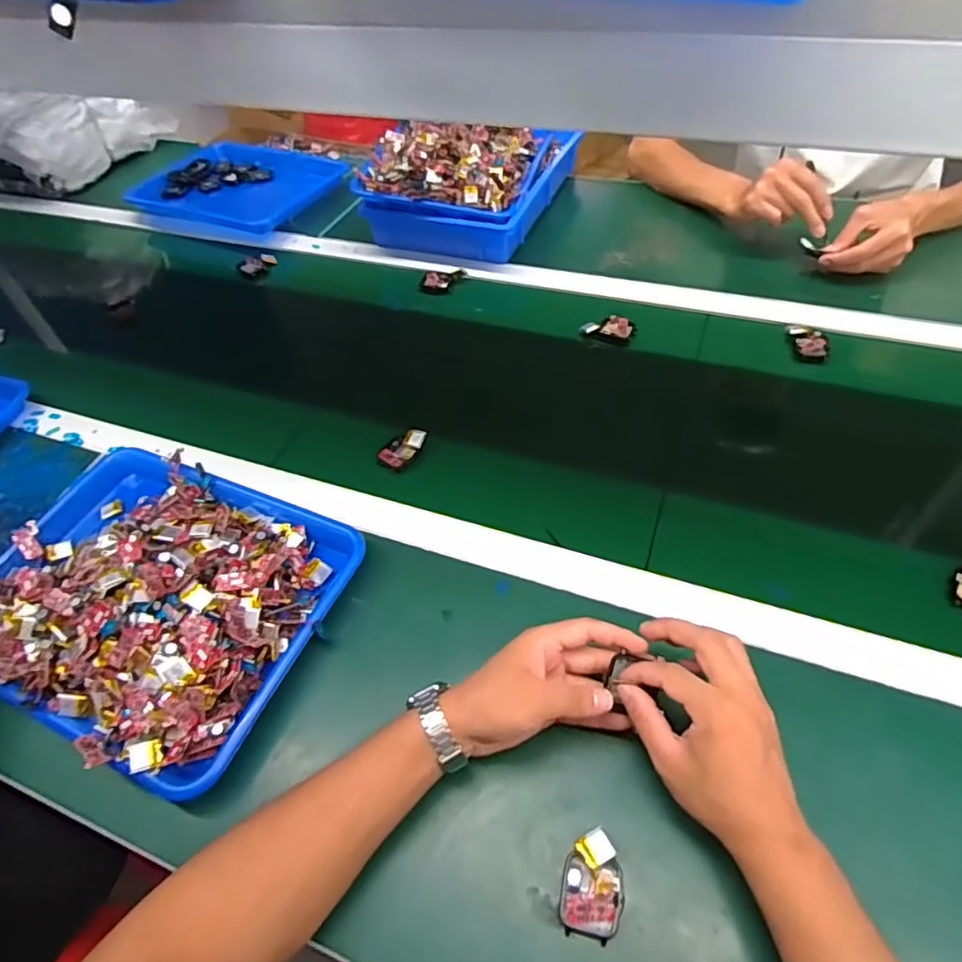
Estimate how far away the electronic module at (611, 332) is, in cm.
75.6
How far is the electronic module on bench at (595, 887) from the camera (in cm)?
39.5
